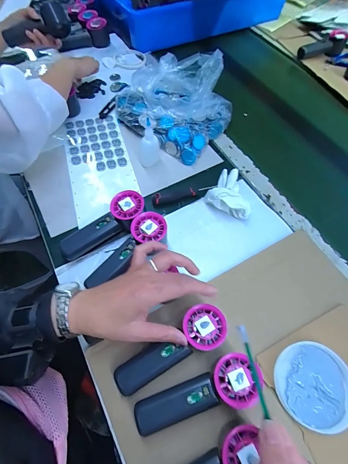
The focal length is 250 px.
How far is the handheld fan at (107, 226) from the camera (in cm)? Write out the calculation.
Edge pixels: (65, 259), (141, 195)
True size: about 16.8 cm
Apparent size = sqrt((141 - 65)^2 + (259 - 195)^2) = 99 px
Depth = focal length * true size / apparent size = 250 * 16.8 / 99 = 42.4 cm
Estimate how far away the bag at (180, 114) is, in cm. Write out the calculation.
Edge pixels: (115, 107), (232, 107)
True size: about 26.3 cm
Apparent size = 232 - 115 = 117 px
Depth = focal length * true size / apparent size = 250 * 26.3 / 117 = 56.2 cm
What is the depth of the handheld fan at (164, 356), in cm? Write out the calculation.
Edge pixels: (113, 377), (224, 316)
True size: about 16.9 cm
Apparent size = sqrt((224 - 113)^2 + (377 - 316)^2) = 127 px
Depth = focal length * true size / apparent size = 250 * 16.9 / 127 = 33.3 cm
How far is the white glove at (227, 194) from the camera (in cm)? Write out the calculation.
Edge pixels: (206, 192), (250, 213)
True size: about 9.2 cm
Apparent size = sqrt((250 - 206)^2 + (213 - 192)^2) = 49 px
Depth = focal length * true size / apparent size = 250 * 9.2 / 49 = 46.9 cm
